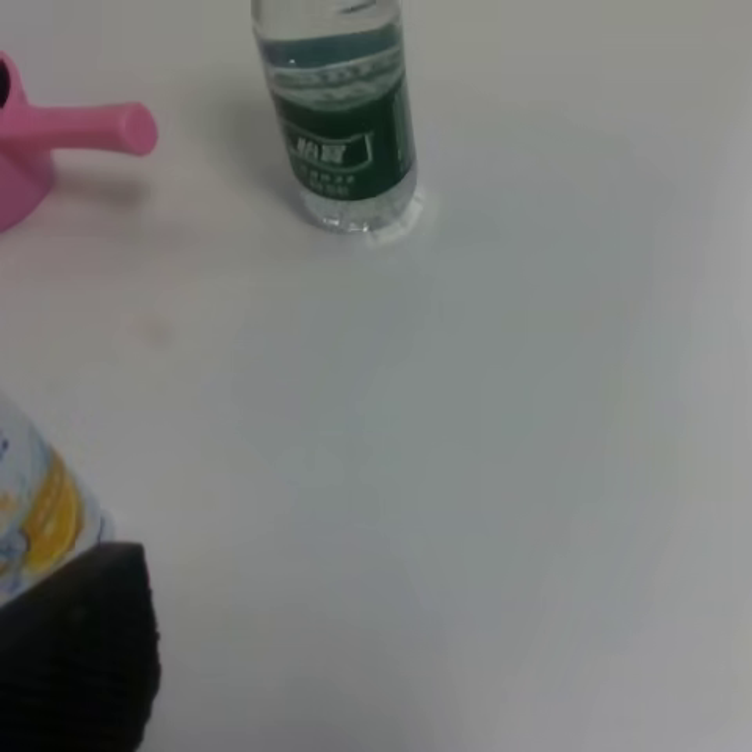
- the bottle located at [332, 54] z-depth: 39.0 centimetres
- the bottle located at [332, 54] L-R distance from jaws: 7.1 centimetres to the left
